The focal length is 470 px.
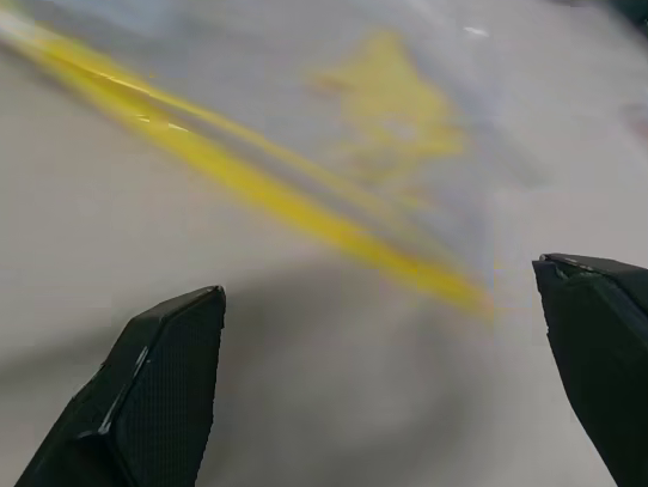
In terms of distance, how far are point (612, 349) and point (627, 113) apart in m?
0.381

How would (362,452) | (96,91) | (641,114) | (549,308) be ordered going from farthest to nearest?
(641,114)
(96,91)
(362,452)
(549,308)

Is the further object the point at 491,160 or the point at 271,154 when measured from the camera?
the point at 491,160

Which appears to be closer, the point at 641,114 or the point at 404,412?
the point at 404,412

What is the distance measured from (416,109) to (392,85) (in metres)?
0.017

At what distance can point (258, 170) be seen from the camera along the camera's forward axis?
16.3cm

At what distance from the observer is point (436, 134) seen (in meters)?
0.220

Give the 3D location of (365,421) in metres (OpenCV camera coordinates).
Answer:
(0.011, 0.049, 0.128)

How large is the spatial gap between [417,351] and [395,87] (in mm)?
134

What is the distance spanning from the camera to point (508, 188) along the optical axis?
0.221 m

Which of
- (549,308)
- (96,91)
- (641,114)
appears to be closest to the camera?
(549,308)

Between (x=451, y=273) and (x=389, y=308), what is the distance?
3.2cm

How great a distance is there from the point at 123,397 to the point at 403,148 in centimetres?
16.5

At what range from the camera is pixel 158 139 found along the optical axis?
0.498 ft

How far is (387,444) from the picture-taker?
127 mm

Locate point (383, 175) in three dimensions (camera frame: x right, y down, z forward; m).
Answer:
(0.024, -0.027, 0.189)

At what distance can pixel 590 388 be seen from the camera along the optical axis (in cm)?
7.6

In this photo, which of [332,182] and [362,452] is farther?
[332,182]

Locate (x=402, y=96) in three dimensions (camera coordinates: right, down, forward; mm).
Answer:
(38, -70, 225)

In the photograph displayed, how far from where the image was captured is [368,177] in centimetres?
18.5

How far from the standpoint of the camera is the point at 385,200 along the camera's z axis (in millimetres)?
182

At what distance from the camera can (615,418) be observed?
0.069 m
